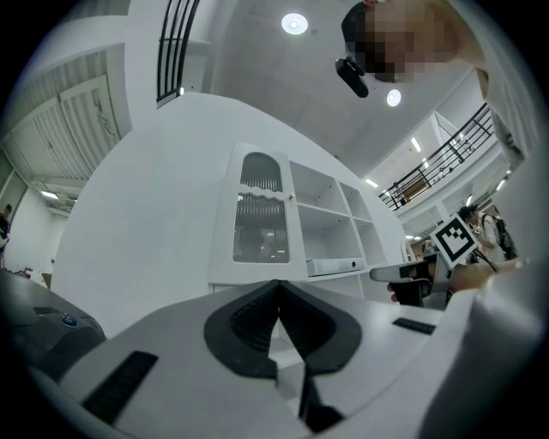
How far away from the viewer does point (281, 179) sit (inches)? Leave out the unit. 22.5
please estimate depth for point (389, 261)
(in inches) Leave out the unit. 44.9
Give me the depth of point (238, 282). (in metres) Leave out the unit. 0.318
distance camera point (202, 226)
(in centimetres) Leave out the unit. 59.3
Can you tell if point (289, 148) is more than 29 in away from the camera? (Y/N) Y
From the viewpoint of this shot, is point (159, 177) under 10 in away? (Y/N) N
